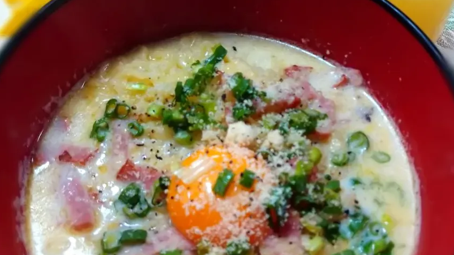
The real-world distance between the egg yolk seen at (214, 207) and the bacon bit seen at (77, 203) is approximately 2 in.
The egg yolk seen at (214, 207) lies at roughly 11 in from the camera.
